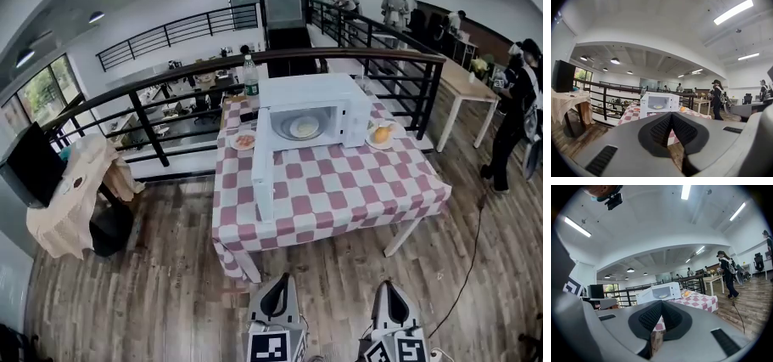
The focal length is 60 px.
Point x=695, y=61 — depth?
about 1.93 m
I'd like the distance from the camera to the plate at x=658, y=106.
about 0.85 m
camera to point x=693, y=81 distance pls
about 5.16 m
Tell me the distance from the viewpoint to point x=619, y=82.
about 4.56 m
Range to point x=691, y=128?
about 0.06 m
